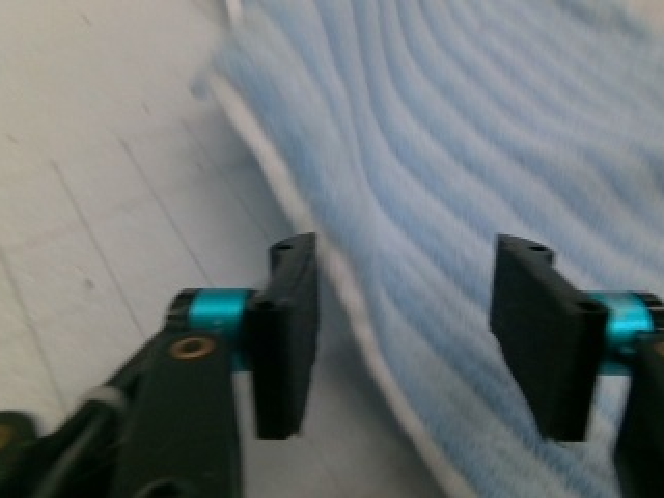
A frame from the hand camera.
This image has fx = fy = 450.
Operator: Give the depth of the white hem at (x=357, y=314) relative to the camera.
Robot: 9.7 cm.
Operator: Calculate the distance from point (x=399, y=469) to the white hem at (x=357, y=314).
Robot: 3.7 cm.
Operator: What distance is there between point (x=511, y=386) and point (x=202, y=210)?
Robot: 9.5 cm.
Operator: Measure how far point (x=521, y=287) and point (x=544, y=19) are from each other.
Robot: 19.1 cm.
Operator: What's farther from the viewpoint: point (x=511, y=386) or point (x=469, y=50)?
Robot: Point (x=469, y=50).
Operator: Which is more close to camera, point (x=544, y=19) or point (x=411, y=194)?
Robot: Point (x=411, y=194).
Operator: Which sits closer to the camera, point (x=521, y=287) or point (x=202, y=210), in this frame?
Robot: Point (x=521, y=287).
